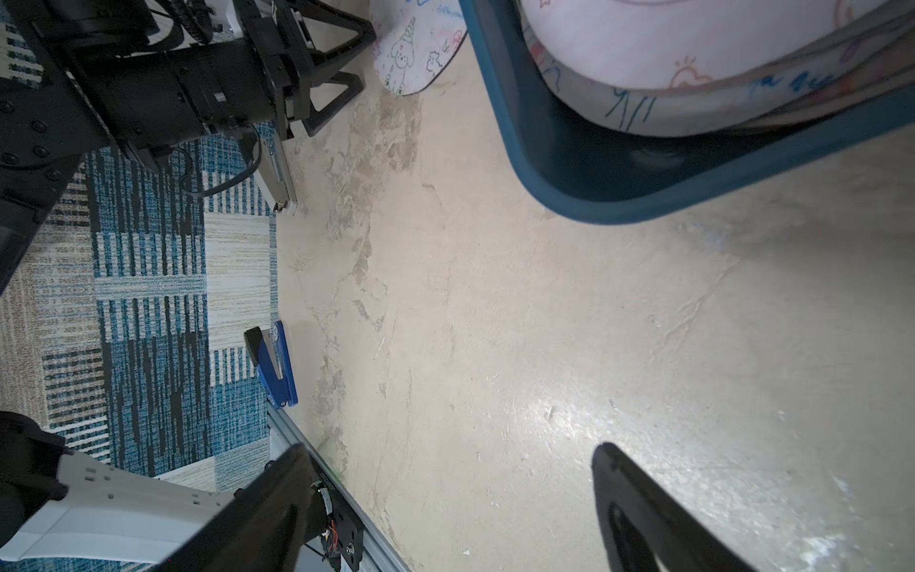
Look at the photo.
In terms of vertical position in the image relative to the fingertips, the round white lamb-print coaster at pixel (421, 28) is further up.
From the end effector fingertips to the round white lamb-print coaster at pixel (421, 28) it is 33.5 cm.
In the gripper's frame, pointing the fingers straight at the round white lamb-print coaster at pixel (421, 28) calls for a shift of 3.1 cm to the left and 15.2 cm up.
